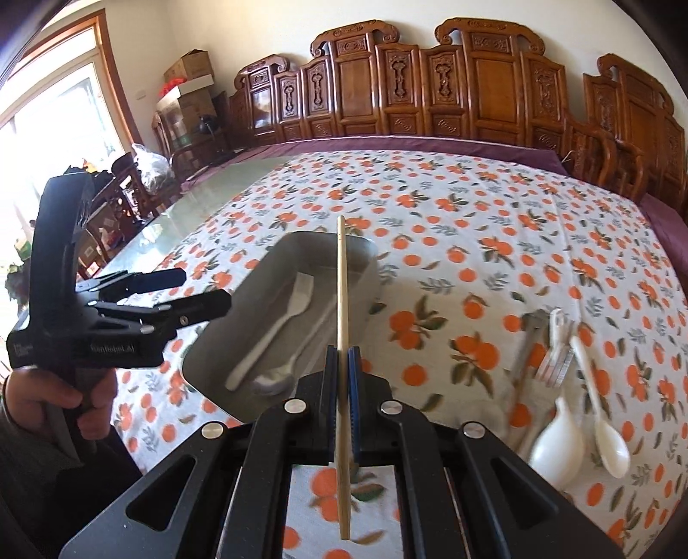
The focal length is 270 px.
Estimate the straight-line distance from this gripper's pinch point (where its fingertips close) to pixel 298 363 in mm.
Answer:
128

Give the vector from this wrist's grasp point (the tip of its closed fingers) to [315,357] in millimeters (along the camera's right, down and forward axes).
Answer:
(-27, 27, 115)

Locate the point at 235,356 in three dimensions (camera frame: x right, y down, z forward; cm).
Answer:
(-11.5, 7.1, 26.2)

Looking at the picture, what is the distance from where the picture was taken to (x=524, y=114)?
0.755m

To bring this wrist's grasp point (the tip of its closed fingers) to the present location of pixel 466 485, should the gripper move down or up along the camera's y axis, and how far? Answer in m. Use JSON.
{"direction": "down", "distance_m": 0.017}

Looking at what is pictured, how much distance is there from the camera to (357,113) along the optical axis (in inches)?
46.28

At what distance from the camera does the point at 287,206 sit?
1.618 feet

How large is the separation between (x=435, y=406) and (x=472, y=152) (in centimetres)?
98.9

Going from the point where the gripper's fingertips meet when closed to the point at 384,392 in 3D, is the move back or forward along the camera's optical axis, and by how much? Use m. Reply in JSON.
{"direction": "back", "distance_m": 0.038}

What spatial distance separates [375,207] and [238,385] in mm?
335

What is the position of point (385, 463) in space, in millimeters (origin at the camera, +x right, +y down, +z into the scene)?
(13, 52, 67)

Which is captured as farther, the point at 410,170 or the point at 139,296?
the point at 410,170

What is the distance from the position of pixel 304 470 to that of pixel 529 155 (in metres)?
1.198

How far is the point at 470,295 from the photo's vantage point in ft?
0.855

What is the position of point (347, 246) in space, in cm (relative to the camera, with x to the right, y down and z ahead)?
(0.6, -4.9, 29.0)

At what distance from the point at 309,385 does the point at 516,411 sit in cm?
18.3

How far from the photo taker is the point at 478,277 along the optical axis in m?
0.274

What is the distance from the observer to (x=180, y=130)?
1.412m

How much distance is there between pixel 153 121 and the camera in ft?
4.377

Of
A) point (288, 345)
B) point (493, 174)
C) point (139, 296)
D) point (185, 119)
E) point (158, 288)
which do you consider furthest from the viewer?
point (185, 119)

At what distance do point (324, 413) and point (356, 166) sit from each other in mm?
603

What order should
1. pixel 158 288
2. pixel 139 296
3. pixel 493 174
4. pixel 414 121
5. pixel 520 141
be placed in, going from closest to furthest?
pixel 158 288, pixel 139 296, pixel 493 174, pixel 520 141, pixel 414 121

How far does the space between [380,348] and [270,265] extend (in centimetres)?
15.5

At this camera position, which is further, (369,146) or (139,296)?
(369,146)

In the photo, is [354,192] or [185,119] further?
[185,119]

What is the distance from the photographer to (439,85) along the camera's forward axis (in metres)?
0.889

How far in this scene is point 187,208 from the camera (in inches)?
26.32
